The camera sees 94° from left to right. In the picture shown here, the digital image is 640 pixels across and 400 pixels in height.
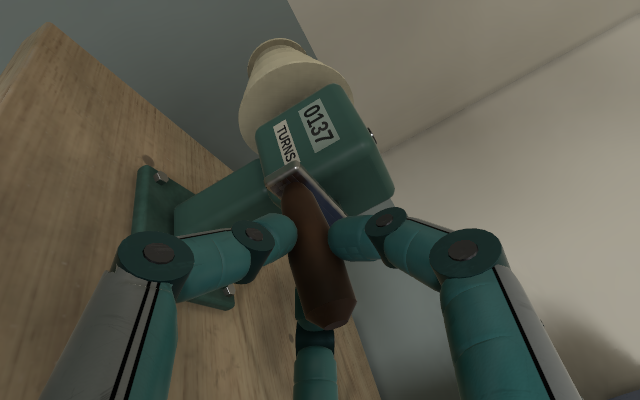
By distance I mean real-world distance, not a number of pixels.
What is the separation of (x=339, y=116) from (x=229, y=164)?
563 millimetres

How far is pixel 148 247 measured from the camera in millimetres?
77

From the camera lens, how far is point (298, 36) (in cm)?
54.4

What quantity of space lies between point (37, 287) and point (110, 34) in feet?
1.494

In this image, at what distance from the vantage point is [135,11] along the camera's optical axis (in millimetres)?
449

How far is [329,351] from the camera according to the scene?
0.129 meters

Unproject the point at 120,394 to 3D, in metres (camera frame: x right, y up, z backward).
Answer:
(-0.032, -0.032, -0.049)

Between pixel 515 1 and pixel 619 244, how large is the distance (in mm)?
510

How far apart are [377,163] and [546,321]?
1.786ft

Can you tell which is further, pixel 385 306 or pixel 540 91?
pixel 540 91

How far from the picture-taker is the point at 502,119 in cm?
75.0

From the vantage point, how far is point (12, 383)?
0.138 m

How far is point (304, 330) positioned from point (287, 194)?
0.063 m

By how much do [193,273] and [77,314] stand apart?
0.150m

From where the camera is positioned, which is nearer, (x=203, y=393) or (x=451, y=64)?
(x=203, y=393)

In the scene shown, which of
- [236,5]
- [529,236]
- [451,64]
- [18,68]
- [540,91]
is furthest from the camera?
[540,91]

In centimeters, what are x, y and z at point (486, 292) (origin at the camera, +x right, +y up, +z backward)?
(3.7, -2.0, -6.6)

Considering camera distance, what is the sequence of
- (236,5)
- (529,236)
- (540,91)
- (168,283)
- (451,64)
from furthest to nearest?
(540,91) → (451,64) → (529,236) → (236,5) → (168,283)

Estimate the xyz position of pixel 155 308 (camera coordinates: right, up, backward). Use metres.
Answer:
(-0.035, -0.023, -0.064)

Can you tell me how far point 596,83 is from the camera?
2.274 ft

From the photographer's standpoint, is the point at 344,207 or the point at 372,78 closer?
the point at 344,207

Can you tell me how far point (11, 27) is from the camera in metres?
0.423

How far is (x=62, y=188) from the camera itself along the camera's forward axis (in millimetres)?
206
